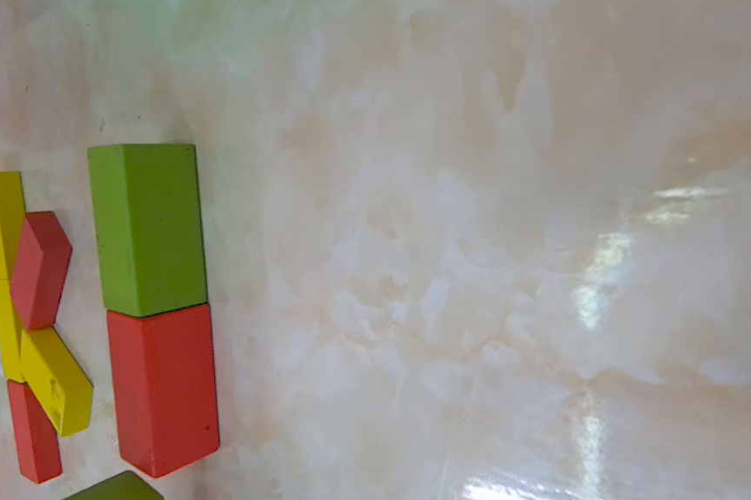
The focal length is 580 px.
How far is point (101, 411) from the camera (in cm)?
32.0
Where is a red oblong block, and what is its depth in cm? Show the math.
Position in the image: (38, 439)
Opposite edges: (28, 386), (43, 482)
Size in pixels = sqrt((43 - 28)^2 + (482 - 386)^2) = 97 px
Actual size ≈ 5.8 cm
Distance = focal length * actual size / size in pixels = 580 * 5.8 / 97 = 34.7 cm
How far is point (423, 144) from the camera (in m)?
0.167
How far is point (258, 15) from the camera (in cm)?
20.4
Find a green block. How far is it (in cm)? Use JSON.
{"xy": [147, 199], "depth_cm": 21.8}
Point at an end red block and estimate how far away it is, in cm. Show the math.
Position in the image: (159, 346)
Opposite edges: (158, 316), (171, 471)
Size in pixels = sqrt((171 - 158)^2 + (471 - 316)^2) = 156 px
Actual size ≈ 5.9 cm
Distance = focal length * actual size / size in pixels = 580 * 5.9 / 156 = 21.9 cm
